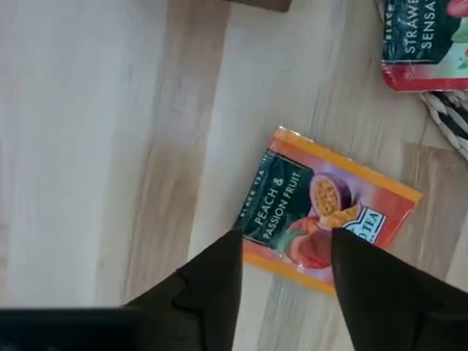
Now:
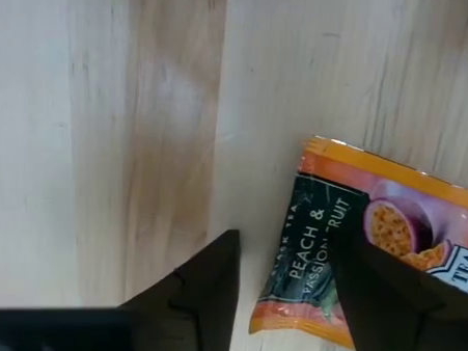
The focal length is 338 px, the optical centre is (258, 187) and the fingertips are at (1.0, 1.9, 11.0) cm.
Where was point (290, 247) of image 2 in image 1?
[256, 200]
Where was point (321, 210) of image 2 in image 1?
[281, 179]
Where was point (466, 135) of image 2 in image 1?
[369, 139]
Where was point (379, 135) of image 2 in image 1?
[316, 135]
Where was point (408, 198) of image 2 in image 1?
[337, 174]
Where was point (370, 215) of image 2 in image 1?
[314, 184]
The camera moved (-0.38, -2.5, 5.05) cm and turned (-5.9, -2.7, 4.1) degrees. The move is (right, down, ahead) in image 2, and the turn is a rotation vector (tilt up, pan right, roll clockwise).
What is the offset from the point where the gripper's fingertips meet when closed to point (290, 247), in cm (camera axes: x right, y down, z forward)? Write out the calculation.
In image 1: (256, 200)
Lens distortion: small
With the camera's turn undone = (256, 200) rotated by (5.9, 2.7, -4.1) degrees = (272, 165)
Shift in y = 165 − 247 = -82 px
Pixels from centre = 165 − 187 = -22 px
Depth = (focal length × move down − pixels from centre × move ahead) ÷ shift = (338 × (-2.5) − (-22) × 5.05) ÷ (-82) = (-845 − (-111.1)) ÷ (-82) = -733.9 ÷ (-82) = 8.9 cm
Right of the camera = (x − centre x) × depth ÷ focal length = (290 − 258) × 8.9 ÷ 338 = 0.8 cm
Down from the camera = (y − centre y) × depth ÷ focal length = (247 − 187) × 8.9 ÷ 338 = 1.6 cm
Offset = (right, down, depth) − fingertips = (0.8, 1.6, 8.9) − (1.0, 1.9, 11.0) = (-0.2, -0.3, -2.1) cm
If I closed now, would that point be between the fingertips? yes
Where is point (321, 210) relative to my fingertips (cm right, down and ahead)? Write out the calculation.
In image 1: (281, 179)
Lens distortion: small
With the camera's turn undone = (281, 179) rotated by (5.9, 2.7, -4.1) degrees = (295, 142)
Shift in y = 142 − 210 = -68 px
Pixels from centre = 142 − 187 = -45 px
Depth = (focal length × move down − pixels from centre × move ahead) ÷ shift = (338 × (-2.5) − (-45) × 5.05) ÷ (-68) = (-845 − (-227.25)) ÷ (-68) = -617.75 ÷ (-68) = 9.1 cm
Right of the camera = (x − centre x) × depth ÷ focal length = (321 − 258) × 9.1 ÷ 338 = 1.7 cm
Down from the camera = (y − centre y) × depth ÷ focal length = (210 − 187) × 9.1 ÷ 338 = 0.6 cm
Offset = (right, down, depth) − fingertips = (1.7, 0.6, 9.1) − (1.0, 1.9, 11.0) = (0.7, -1.3, -1.9) cm
If I closed now, would that point be between the fingertips? no
